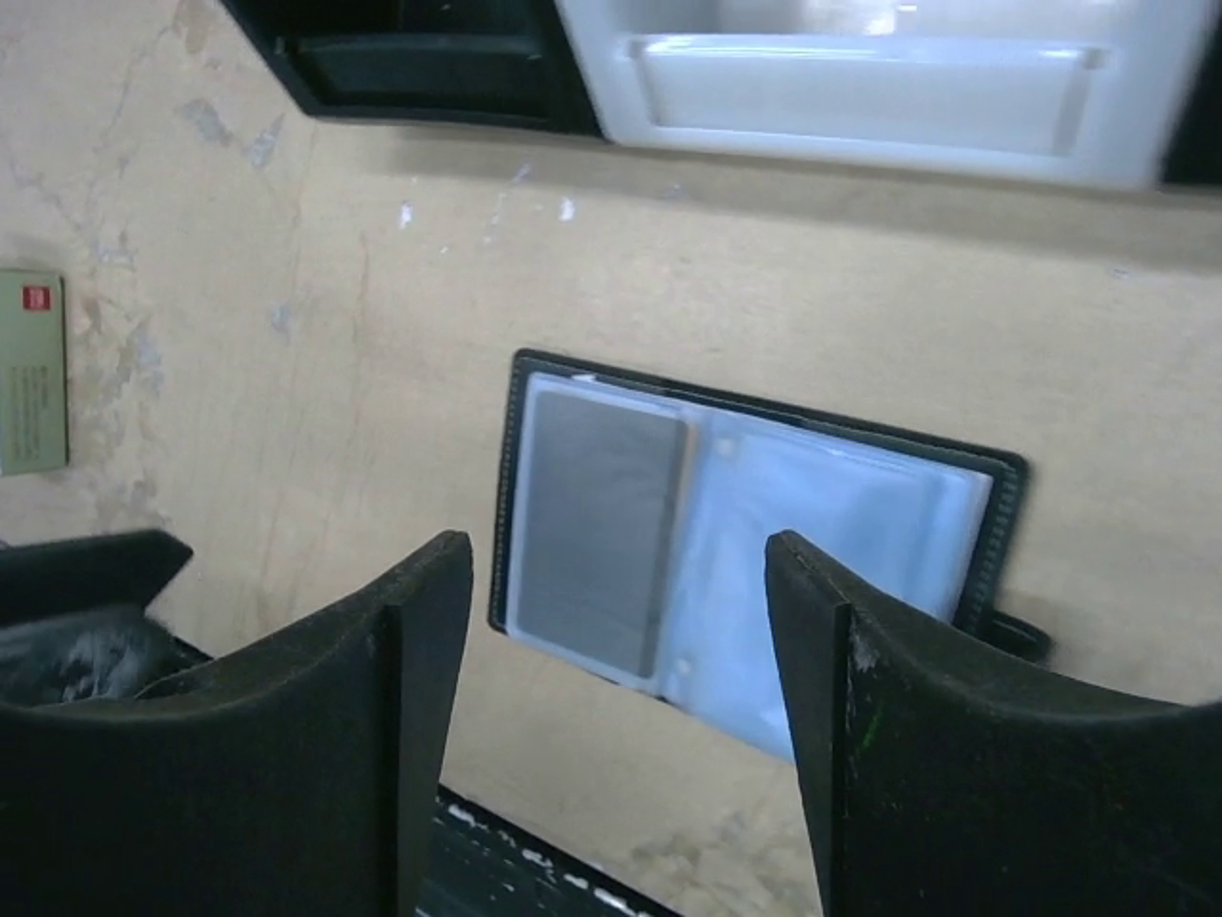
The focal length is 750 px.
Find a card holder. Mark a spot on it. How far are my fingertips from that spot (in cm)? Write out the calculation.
Where the fingertips would meet: pixel (617, 548), depth ≈ 15.0 cm
Card holder: pixel (646, 486), depth ≈ 22.9 cm
Forward = object depth - fingertip depth = 22.9 - 15.0 = 7.9 cm
Right of the fingertips ≈ 0.8 cm
Down from the fingertips ≈ -1.0 cm
Total distance = sqrt(forward^2 + right^2 + down^2) = sqrt(7.9^2 + 0.8^2 + (-1.0)^2) = 8.0 cm
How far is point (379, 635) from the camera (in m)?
0.095
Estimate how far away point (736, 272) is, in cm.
21.3
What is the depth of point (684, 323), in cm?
22.4
